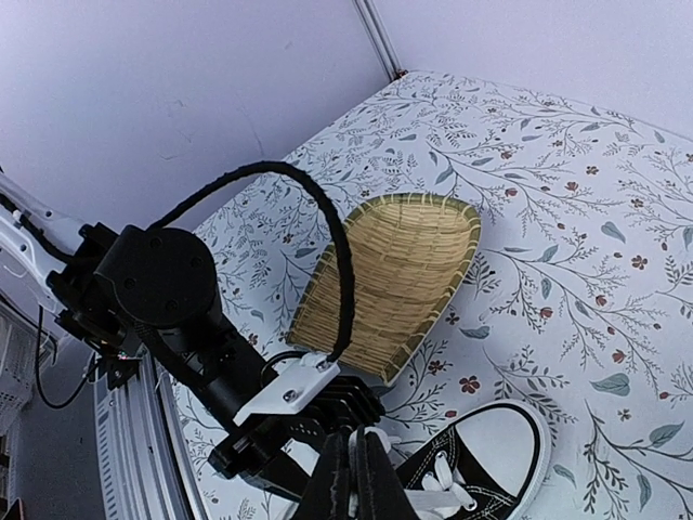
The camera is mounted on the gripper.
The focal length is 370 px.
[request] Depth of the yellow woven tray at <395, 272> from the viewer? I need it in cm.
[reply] 38.8
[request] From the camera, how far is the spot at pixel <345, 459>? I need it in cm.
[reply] 8.0
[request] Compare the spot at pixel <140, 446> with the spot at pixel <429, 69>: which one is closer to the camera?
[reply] spot at pixel <140, 446>
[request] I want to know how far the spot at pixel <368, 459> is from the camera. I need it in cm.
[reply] 7.6
